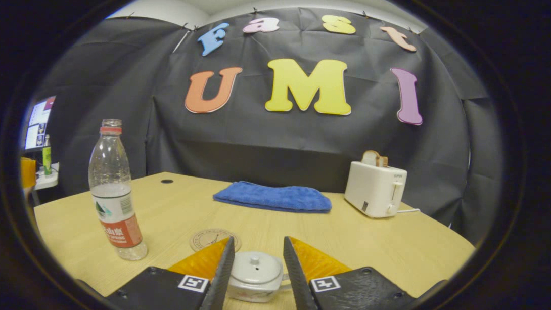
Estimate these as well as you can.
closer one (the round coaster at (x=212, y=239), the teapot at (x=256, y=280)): teapot
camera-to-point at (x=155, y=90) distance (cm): 76.1
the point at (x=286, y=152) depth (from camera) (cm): 64.9
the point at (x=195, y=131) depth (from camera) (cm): 72.5
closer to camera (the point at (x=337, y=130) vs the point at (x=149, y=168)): point at (x=337, y=130)
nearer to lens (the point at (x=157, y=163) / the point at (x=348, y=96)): point at (x=348, y=96)
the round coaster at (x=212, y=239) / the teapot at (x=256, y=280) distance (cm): 17.7
